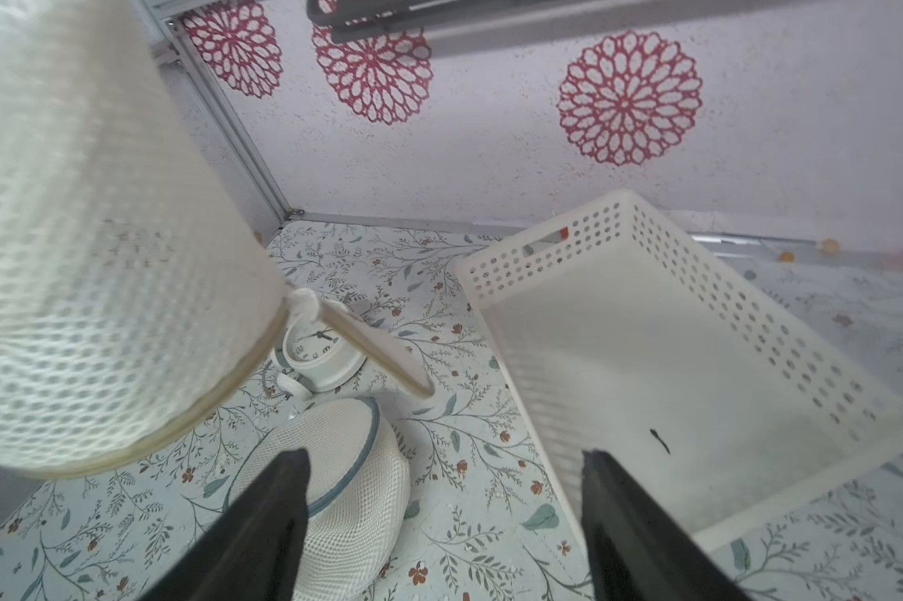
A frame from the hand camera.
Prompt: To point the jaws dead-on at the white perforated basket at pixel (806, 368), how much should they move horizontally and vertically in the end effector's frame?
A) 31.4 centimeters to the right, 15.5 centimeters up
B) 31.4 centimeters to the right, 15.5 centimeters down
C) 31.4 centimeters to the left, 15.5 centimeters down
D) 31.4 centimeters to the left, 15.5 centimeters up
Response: B)

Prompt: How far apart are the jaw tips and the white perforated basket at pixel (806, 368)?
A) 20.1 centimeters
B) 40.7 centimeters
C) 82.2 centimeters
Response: B)

